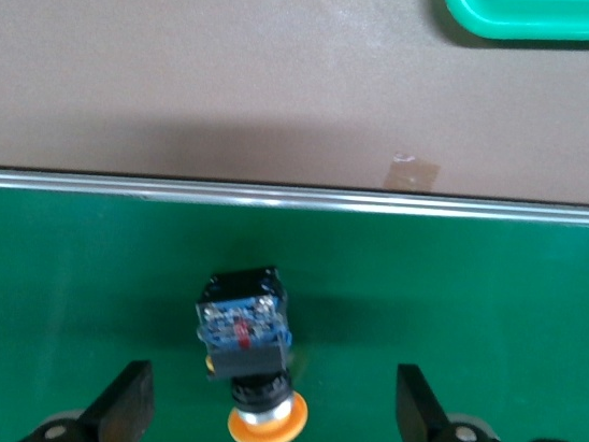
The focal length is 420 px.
the spot at (469, 47) depth (from camera) (cm) ... 22.6
closest to lens, the spot at (176, 104) or the spot at (531, 293) ... spot at (531, 293)
Euclidean distance the spot at (552, 399) to the spot at (533, 34) (cm) ... 19.1
depth reading for the spot at (410, 1) (cm) ... 21.9
the spot at (533, 34) camera range (cm) ... 20.4
the spot at (415, 225) depth value (cm) ... 18.8
the spot at (552, 399) depth (cm) ... 21.8
